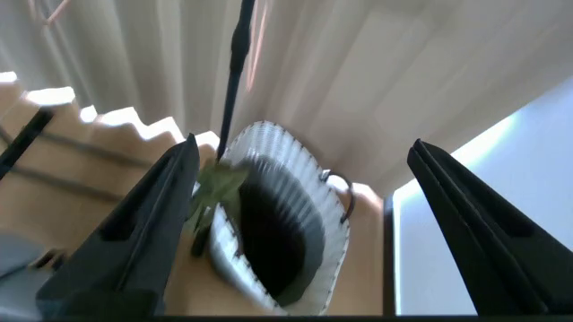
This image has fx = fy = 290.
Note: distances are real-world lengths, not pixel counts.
### What is the Euclidean distance between the spot at x=423, y=256 and the spot at x=325, y=38?
78.6 centimetres

### How far is it from the spot at x=218, y=215 over to the spot at x=381, y=126?
69.1 centimetres

### In terms of distance from the camera, does the spot at x=325, y=38 exceed the spot at x=423, y=256?
no

### Okay, the spot at x=218, y=215 versus the spot at x=407, y=294: which one's closer to the camera?
the spot at x=218, y=215

### For this image, determine the depth of the spot at x=177, y=274.
95.2 centimetres

### Checking: how far is the spot at x=381, y=126 from my camera right now?
106.0 centimetres

